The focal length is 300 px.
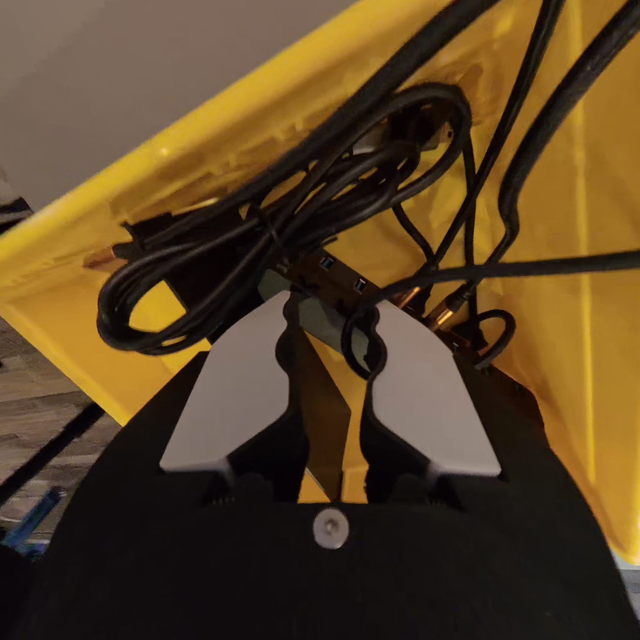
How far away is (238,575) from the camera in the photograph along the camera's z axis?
1.74 inches

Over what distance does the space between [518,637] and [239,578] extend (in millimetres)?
38

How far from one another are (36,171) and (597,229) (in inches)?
11.01

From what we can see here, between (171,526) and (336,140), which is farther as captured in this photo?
(336,140)

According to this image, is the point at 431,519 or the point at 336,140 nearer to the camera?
the point at 431,519

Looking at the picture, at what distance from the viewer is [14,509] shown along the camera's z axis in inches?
100.83

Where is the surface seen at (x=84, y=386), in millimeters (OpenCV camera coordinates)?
(-161, 45, 212)

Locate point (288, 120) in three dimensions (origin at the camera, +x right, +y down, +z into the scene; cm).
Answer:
(-0.8, -5.1, 7.7)

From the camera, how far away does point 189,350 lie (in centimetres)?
24.2

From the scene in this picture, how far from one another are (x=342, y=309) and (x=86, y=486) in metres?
0.102

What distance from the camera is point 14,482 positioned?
0.499 metres

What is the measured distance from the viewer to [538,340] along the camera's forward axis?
14.5 centimetres

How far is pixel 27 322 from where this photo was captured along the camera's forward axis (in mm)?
187

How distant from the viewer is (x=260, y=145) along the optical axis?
8.7cm

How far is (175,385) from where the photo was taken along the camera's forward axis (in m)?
0.081

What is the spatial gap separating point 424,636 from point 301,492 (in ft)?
0.640

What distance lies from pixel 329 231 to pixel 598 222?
7.6cm

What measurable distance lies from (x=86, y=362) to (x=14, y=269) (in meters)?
0.111

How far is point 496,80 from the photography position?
3.90 inches

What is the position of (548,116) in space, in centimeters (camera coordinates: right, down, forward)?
(4.8, -4.2, 6.1)
